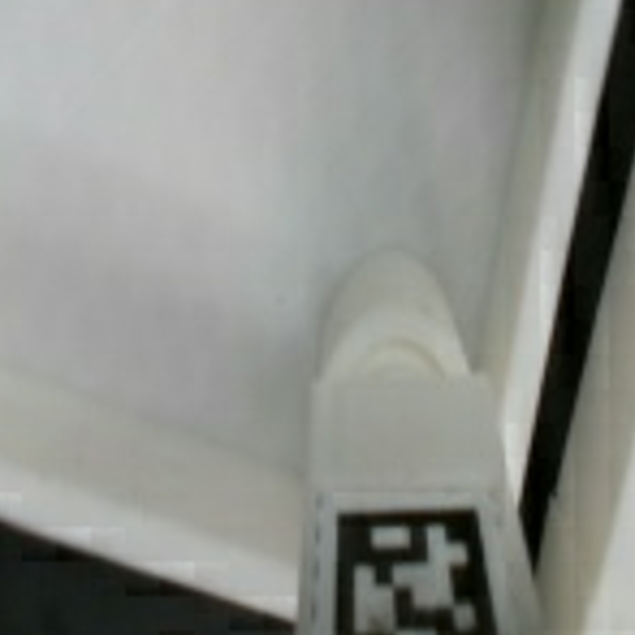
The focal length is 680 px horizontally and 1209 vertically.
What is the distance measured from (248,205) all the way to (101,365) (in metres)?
0.040

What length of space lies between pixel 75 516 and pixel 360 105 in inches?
2.96

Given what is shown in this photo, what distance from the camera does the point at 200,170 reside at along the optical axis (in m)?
0.153

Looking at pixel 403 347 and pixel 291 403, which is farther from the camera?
pixel 291 403

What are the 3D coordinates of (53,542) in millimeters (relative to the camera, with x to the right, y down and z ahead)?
(-64, 31, 172)

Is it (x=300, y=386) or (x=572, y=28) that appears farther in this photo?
(x=300, y=386)

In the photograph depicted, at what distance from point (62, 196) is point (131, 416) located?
3.2 cm

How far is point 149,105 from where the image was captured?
0.152 metres

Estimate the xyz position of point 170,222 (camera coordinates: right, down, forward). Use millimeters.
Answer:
(-32, -12, 156)

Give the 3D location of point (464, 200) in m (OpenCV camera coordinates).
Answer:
(0.033, -0.015, 0.150)

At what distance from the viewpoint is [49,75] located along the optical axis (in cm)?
15.2

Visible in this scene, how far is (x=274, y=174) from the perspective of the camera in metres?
0.153

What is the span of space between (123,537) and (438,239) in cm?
7.5

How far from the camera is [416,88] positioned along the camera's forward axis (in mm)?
148

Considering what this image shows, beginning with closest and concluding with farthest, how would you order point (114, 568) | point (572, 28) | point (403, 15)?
point (572, 28) → point (403, 15) → point (114, 568)

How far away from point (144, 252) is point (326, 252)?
41 millimetres

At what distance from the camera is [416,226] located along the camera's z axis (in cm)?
15.2

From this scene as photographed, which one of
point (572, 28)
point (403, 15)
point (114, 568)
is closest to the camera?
point (572, 28)

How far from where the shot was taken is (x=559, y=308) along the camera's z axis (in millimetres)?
155

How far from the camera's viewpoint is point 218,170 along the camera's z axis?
0.503 feet

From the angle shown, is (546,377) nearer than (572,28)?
No

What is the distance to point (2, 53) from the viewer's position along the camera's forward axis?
15.2cm

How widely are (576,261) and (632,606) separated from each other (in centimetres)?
4.5
